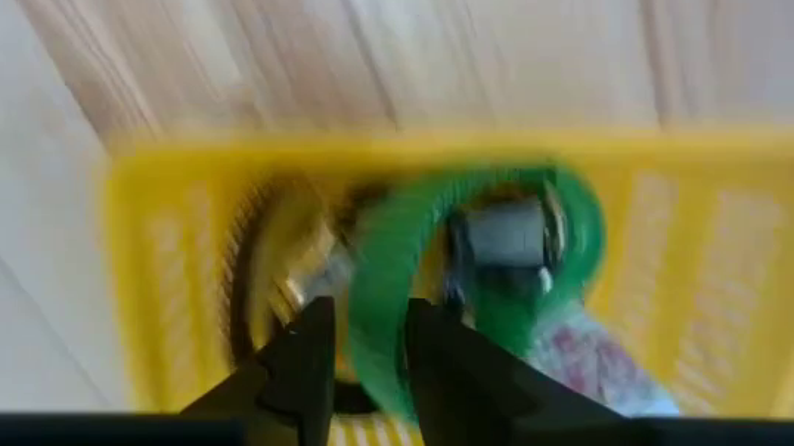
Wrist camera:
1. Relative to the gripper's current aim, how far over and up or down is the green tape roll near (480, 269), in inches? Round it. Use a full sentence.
Depth aside, aligning with the green tape roll near (480, 269) needs a move of 1 in right and 0 in up.
